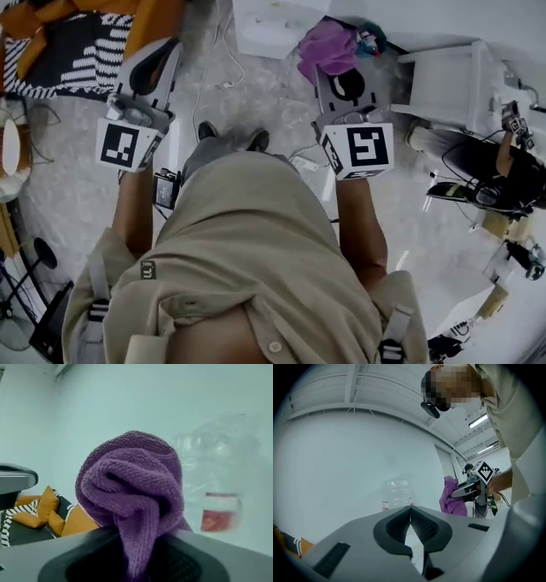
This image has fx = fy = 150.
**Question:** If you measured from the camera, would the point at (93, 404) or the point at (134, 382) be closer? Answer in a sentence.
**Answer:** The point at (134, 382) is nearer.

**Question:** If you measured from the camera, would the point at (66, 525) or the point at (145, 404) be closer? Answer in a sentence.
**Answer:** The point at (145, 404) is nearer.

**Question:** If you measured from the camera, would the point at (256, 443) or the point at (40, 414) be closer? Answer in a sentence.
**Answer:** The point at (256, 443) is nearer.

